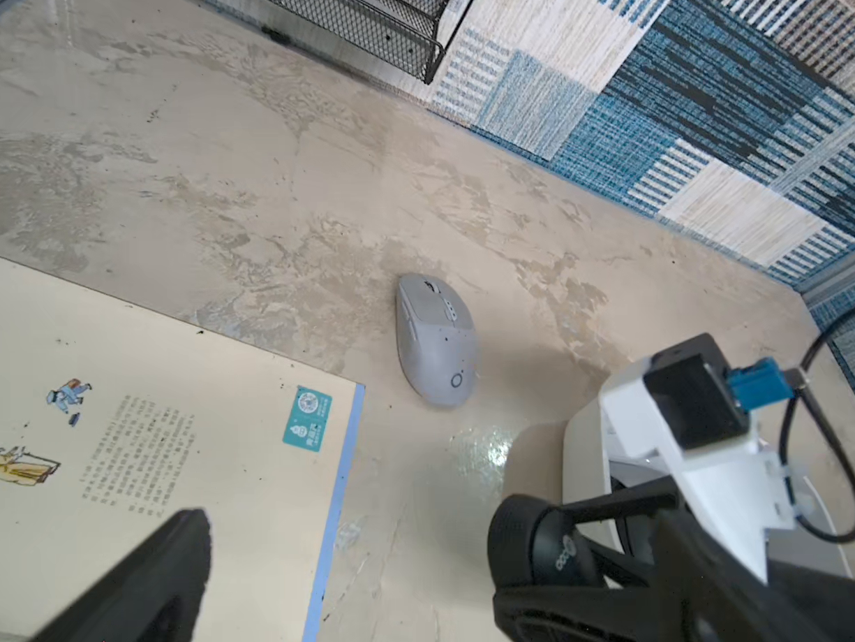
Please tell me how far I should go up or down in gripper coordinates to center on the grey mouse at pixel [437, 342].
Down: 11.7 cm

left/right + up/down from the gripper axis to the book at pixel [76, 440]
Left: 19.2 cm, down: 10.2 cm

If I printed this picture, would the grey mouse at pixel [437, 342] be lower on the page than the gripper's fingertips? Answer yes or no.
No

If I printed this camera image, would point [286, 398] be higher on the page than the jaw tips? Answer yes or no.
Yes

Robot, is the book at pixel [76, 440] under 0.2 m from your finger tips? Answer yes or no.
No

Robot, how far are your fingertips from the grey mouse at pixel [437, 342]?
25.7 cm

